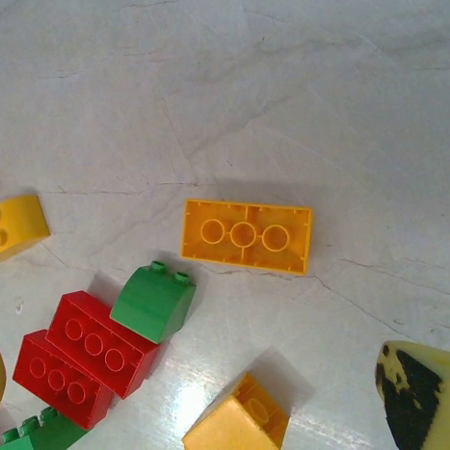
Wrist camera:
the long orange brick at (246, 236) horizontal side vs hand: Right
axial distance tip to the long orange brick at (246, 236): 0.099 metres
